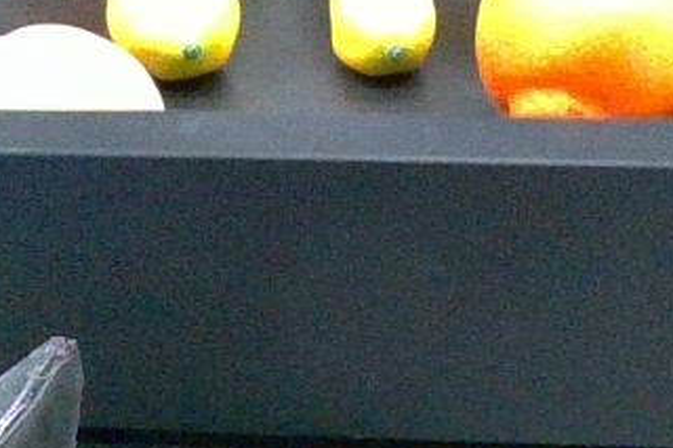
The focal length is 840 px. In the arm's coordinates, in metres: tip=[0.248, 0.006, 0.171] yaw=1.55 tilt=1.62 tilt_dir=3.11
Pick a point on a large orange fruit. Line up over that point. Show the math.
Large orange fruit: pixel (598, 19)
Going straight down, the gripper lands: below the image
Error right in the image ≈ 0.078 m
Error up in the image ≈ 0.200 m
Image right, in the arm's axes = (cos(yaw), sin(yaw)) = (cos(1.55), sin(1.55)) = (0.021, 1.000)
Image up, in the arm's axes = (-sin(yaw), cos(yaw)) = (-1.000, 0.021)
Move = error right · image right + error up · image up = 0.078 · (0.021, 1.000) + 0.200 · (-1.000, 0.021) = (-0.198, 0.082) m
New position = tip + move = (0.248, 0.006) + (-0.198, 0.082) = (0.050, 0.088) m
Distance to move = √((-0.198)² + 0.082²) = 0.214 m
Lined up before the move (within 0.02 m)? 0.214 ≥ 0.02, so no
